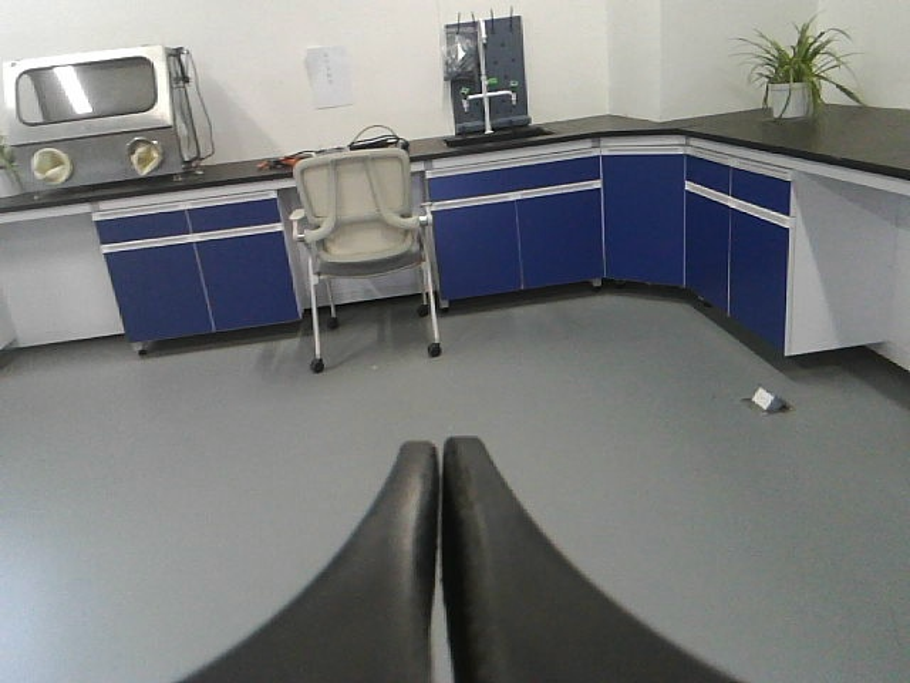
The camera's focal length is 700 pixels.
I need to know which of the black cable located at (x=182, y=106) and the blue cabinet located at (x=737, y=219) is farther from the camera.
black cable
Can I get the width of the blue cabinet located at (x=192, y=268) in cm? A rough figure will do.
75
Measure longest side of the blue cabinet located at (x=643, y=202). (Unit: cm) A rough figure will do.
52
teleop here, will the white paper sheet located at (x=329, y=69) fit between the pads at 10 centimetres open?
no
